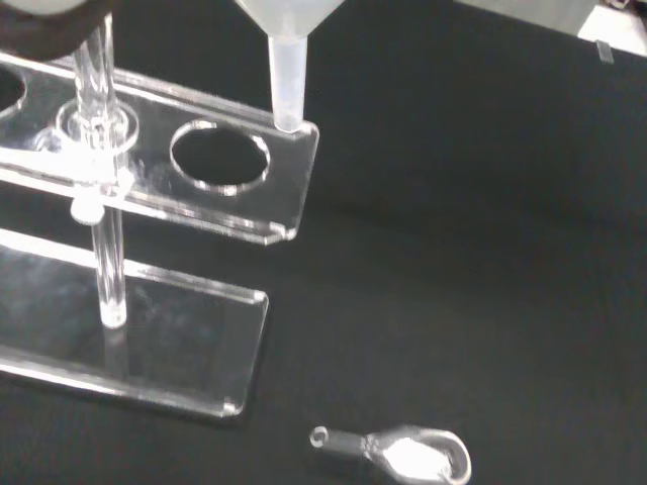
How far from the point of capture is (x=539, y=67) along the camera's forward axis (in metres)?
0.757

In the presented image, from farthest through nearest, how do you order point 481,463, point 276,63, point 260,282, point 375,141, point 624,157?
point 624,157
point 375,141
point 260,282
point 481,463
point 276,63

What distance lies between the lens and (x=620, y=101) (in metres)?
0.753

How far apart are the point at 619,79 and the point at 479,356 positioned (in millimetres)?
490

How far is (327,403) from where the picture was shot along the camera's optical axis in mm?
427

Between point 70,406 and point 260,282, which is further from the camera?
point 260,282

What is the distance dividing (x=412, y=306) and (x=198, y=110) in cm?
26.1

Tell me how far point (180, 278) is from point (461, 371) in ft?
0.729

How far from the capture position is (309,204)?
0.534m

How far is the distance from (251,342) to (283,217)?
7.28 inches

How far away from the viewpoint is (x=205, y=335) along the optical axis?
0.435m

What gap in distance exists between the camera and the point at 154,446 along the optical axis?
38.4 centimetres

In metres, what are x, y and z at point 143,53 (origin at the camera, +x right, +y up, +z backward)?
(-0.177, 0.185, -0.603)

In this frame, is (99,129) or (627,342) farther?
(627,342)

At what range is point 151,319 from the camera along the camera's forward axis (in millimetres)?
432

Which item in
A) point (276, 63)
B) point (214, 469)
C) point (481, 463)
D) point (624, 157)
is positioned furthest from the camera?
point (624, 157)

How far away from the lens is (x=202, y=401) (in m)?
0.407

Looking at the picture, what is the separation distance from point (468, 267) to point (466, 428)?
0.482 feet

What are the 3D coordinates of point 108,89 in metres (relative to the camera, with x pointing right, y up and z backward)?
(-0.095, 0.068, -0.273)

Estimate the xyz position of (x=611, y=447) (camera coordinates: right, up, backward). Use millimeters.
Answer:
(210, -151, -460)

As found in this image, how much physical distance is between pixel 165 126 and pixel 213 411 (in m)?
0.200

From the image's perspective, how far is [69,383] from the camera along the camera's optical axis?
394mm

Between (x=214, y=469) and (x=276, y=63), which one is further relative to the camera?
(x=214, y=469)
